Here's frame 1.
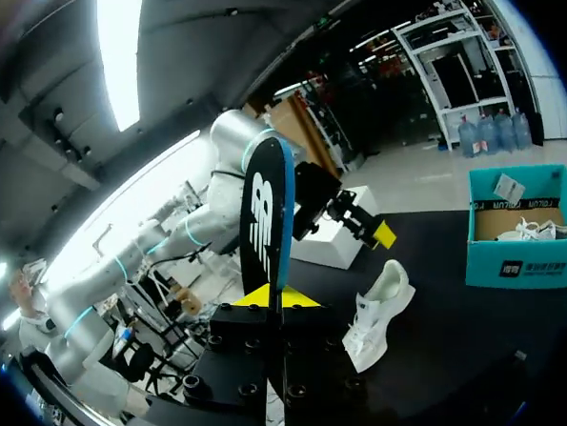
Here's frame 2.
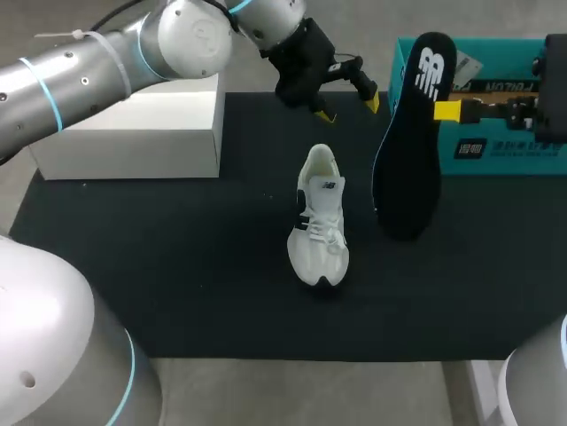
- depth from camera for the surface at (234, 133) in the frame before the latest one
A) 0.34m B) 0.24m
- A
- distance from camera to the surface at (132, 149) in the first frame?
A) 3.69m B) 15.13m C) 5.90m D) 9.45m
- A
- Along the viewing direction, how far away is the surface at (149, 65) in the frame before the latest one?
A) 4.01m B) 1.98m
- B
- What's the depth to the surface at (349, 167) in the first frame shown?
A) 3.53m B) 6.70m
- A
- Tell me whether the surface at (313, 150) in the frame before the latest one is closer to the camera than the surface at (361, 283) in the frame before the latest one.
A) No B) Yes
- A
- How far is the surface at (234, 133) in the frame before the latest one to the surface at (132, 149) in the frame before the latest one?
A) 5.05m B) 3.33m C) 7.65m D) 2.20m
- A
